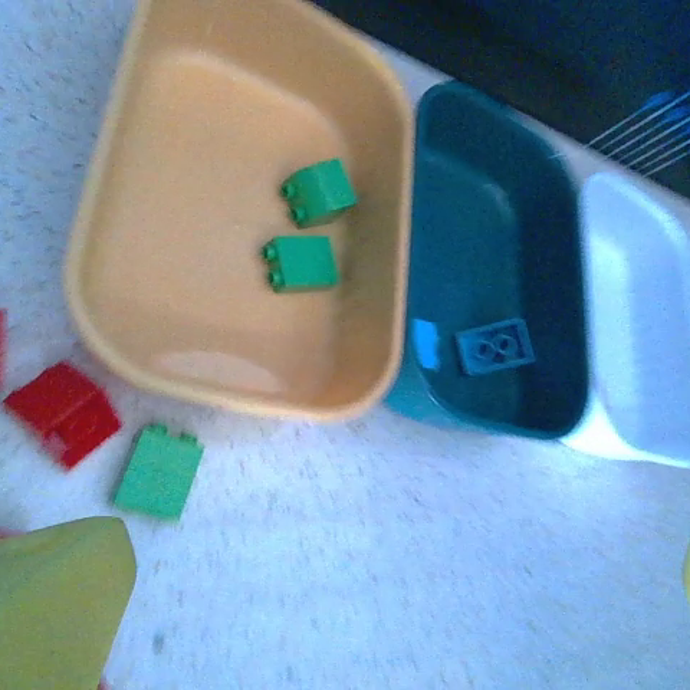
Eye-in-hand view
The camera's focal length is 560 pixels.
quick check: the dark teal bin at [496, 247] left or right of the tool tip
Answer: right
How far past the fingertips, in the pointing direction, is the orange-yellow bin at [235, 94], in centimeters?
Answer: around 31.7 centimeters
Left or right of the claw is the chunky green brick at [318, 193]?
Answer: left
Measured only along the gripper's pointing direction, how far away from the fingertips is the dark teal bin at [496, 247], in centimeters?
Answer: around 38.8 centimeters
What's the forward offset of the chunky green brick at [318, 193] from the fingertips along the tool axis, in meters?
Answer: around 0.284 meters
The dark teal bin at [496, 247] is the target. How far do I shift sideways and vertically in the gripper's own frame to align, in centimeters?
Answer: right 7.3 centimeters, then down 6.8 centimeters
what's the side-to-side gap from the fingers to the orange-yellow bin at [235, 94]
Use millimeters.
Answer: left 112 millimeters
